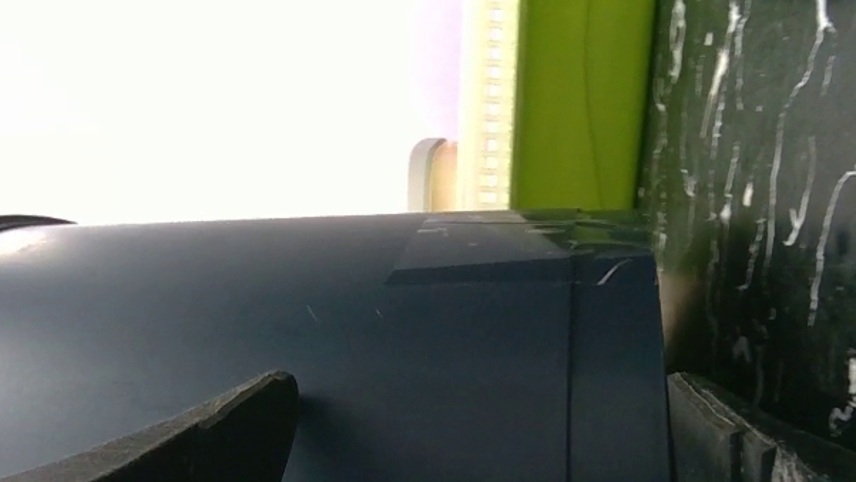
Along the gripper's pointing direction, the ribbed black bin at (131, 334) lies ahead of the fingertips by 1.2 centimeters.
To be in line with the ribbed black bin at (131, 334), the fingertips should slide 8.6 centimeters left.
